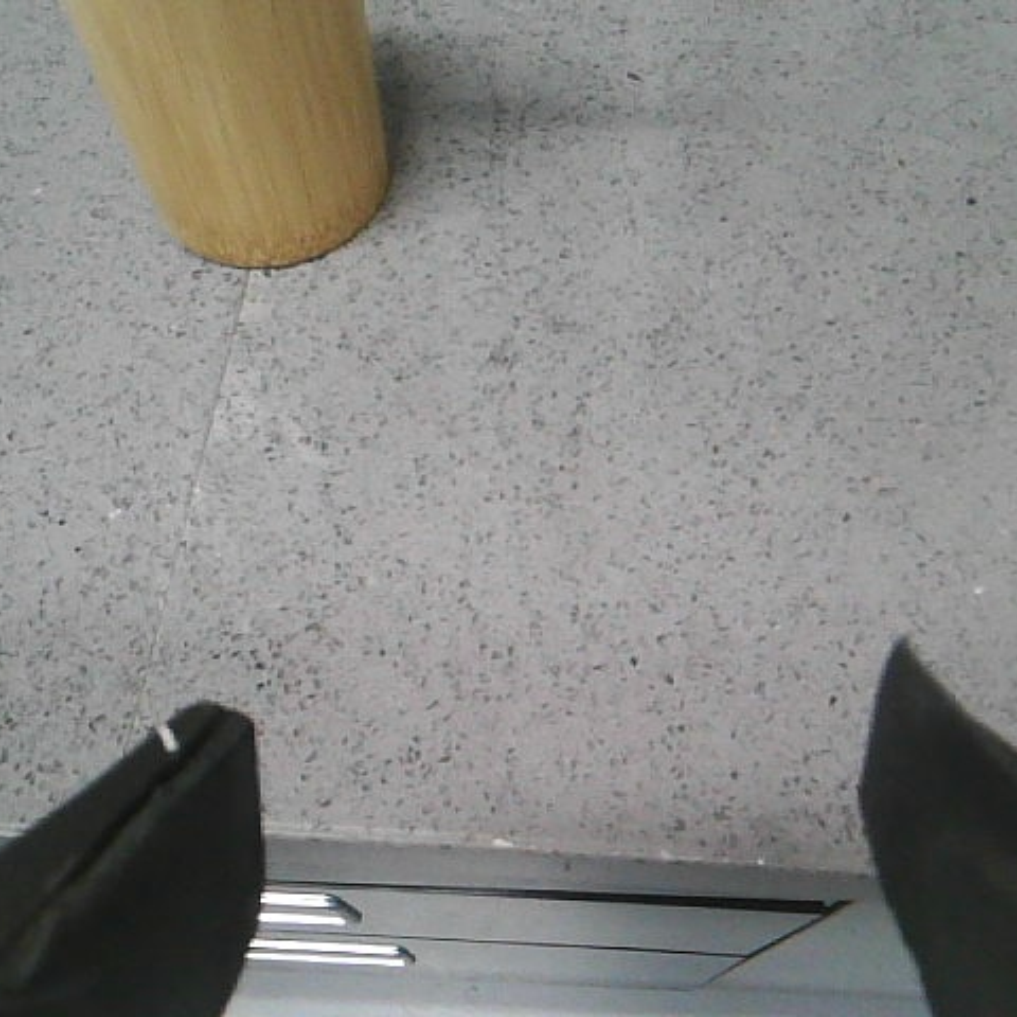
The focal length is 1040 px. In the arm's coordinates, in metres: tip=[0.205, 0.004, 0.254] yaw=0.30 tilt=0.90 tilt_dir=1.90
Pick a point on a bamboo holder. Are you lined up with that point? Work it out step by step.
Bamboo holder: at (242, 104)
Spot straight below the gripper: (582, 947)
Gap right in the image ≈ -0.084 m
Gap up in the image ≈ 0.202 m
Image right, in the arm's axes = (cos(yaw), sin(yaw)) = (cos(0.30), sin(0.30)) = (0.955, 0.296)
Image up, in the arm's axes = (-sin(yaw), cos(yaw)) = (-0.296, 0.955)
Move = gap right * image right + gap up * image up = -0.084 * (0.955, 0.296) + 0.202 * (-0.296, 0.955) = (-0.140, 0.168) m
New position = tip + move = (0.205, 0.004) + (-0.140, 0.168) = (0.065, 0.172) m
Distance to move = sqrt((-0.140)^2 + 0.168^2) = 0.219 m
Lined up (within 0.02 m)? 0.219 >= 0.02, so no
